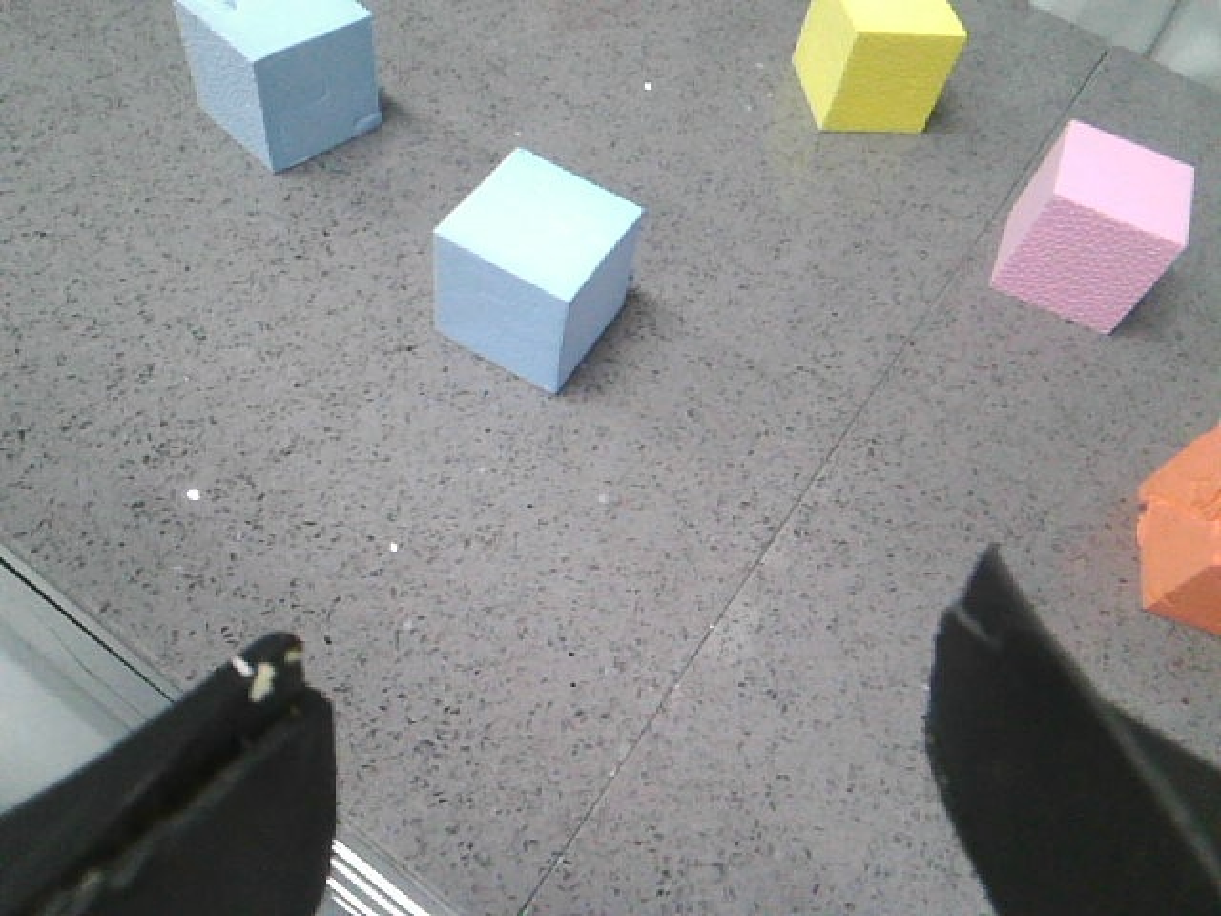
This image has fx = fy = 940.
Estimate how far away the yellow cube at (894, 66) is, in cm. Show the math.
Physical span ≈ 8.5 cm
Edge pixels: (796, 66), (952, 66)
Span in the image = 952 − 796 = 156 px
Depth = focal length × physical span / span in the image = 940 × 8.5 / 156 = 51.2 cm
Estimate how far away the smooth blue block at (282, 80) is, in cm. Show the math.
Physical span ≈ 8.3 cm
Edge pixels: (195, 89), (375, 71)
Span in the image = √((375 − 195)² + (89 − 71)²) = 181 px
Depth = focal length × physical span / span in the image = 940 × 8.3 / 181 = 43.1 cm
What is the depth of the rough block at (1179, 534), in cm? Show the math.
Physical span ≈ 6.5 cm
Edge pixels: (1179, 455), (1179, 619)
Span in the image = 619 − 455 = 164 px
Depth = focal length × physical span / span in the image = 940 × 6.5 / 164 = 37.3 cm
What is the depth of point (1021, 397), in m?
0.422
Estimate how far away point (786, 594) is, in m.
0.349
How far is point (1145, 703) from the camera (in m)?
0.345
